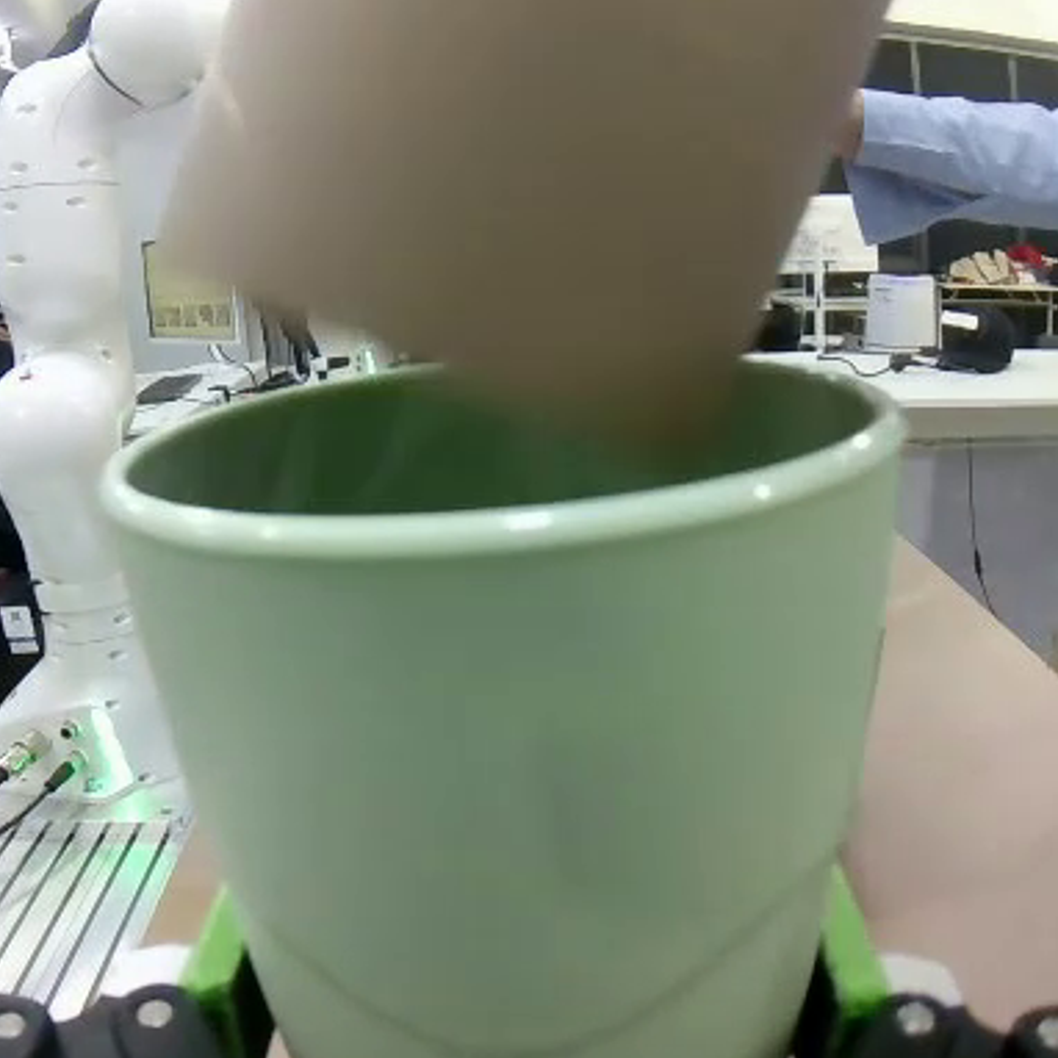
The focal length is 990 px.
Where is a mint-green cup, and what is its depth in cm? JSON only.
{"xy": [516, 691], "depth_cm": 6.5}
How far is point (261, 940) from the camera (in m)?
0.089
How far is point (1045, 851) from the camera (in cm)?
46.2
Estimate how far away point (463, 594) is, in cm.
6.2
